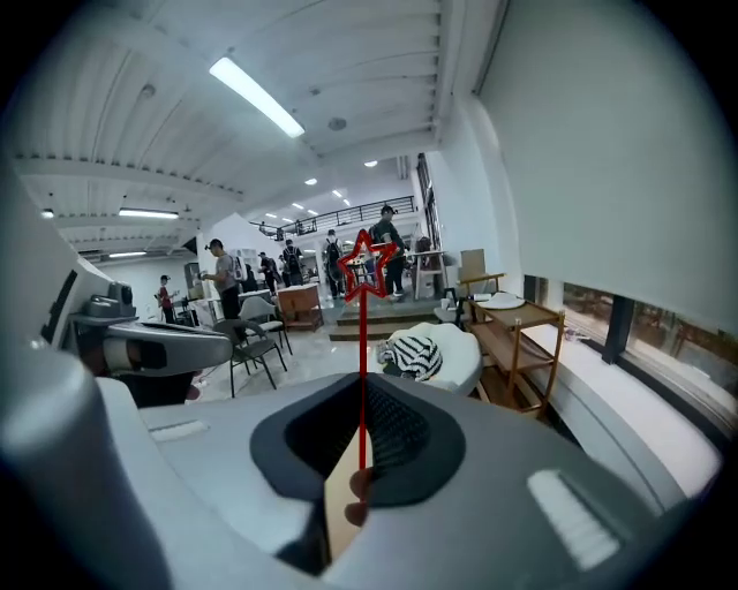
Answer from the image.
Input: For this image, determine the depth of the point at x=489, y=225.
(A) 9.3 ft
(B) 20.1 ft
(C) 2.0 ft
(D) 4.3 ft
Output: D
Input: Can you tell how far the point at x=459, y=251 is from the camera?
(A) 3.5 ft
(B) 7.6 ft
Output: B
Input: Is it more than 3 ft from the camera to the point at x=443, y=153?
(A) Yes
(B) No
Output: A
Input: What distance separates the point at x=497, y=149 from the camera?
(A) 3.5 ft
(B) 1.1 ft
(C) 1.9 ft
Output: A
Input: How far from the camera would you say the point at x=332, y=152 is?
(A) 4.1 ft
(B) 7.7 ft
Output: B
